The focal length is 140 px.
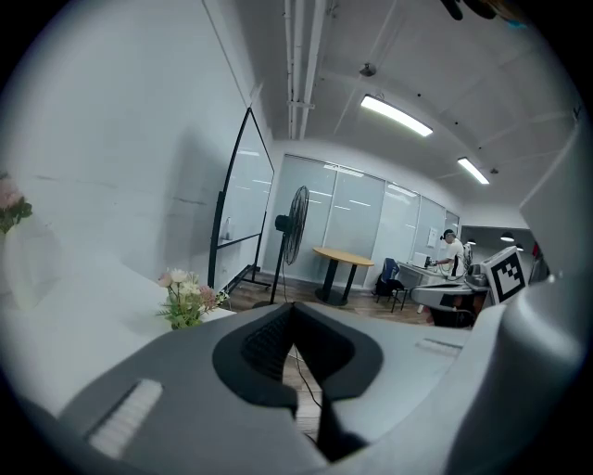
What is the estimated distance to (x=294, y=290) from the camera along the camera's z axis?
222.7cm

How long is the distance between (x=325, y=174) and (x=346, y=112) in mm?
1699

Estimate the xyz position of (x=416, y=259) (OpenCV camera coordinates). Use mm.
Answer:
(2490, 469, 2290)

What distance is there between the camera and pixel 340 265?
9.125 feet

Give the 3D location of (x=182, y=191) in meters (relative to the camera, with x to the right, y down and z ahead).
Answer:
(-0.685, -0.277, 0.711)

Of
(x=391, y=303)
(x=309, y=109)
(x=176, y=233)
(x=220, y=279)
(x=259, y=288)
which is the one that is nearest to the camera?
(x=176, y=233)

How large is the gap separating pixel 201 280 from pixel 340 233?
8.015 feet

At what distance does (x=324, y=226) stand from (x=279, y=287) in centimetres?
141.4

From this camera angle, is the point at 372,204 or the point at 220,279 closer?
the point at 220,279

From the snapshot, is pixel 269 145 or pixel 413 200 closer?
pixel 269 145

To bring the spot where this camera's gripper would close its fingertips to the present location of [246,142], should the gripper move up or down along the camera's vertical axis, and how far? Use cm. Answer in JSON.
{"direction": "up", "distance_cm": 67.1}

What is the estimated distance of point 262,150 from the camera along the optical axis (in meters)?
1.176

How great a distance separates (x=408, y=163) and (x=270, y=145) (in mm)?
3299

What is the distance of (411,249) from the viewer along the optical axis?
2799mm

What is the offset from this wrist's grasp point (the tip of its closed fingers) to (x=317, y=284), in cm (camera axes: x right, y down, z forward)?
(46.0, 90.7, 257.4)

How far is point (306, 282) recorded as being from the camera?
2683 mm

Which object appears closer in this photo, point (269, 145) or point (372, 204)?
point (269, 145)

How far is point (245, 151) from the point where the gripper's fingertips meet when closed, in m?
1.006

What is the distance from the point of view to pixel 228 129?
0.986 meters

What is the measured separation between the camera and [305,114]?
1.777 m

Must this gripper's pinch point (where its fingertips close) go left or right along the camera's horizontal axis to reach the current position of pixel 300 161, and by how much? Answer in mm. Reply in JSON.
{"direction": "right", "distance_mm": 128}

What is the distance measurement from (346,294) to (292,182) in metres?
2.291

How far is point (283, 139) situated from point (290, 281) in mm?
2855

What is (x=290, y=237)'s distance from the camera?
1.363m

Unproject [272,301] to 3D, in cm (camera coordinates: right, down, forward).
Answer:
(-24.0, 75.2, 150.3)

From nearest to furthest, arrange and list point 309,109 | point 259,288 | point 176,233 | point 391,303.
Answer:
1. point 176,233
2. point 259,288
3. point 391,303
4. point 309,109

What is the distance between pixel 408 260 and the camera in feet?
9.242
